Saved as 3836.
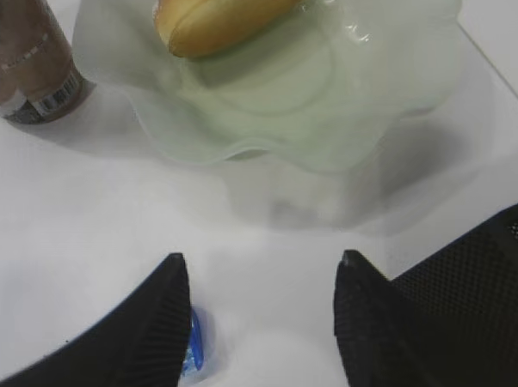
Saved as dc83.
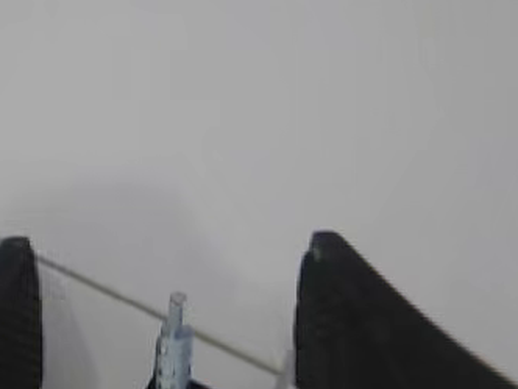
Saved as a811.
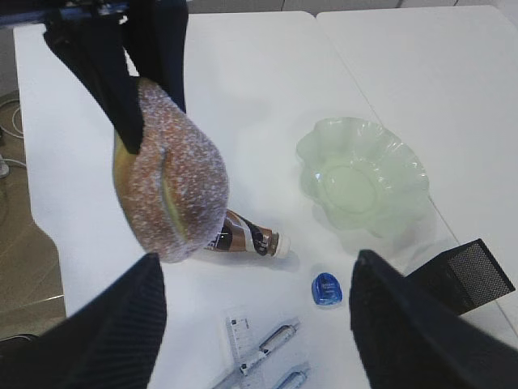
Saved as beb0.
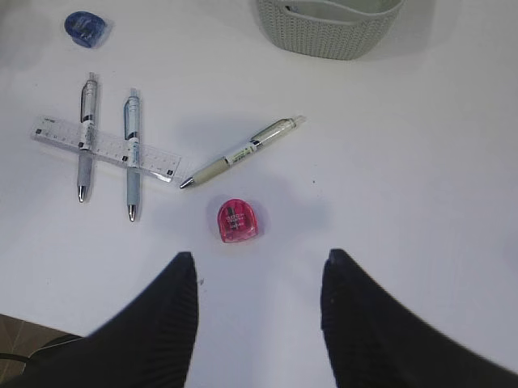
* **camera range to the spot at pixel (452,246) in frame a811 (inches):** 25
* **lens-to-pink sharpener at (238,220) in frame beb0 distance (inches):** 15
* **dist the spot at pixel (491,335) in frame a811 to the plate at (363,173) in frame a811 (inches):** 12
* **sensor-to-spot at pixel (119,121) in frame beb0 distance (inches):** 17
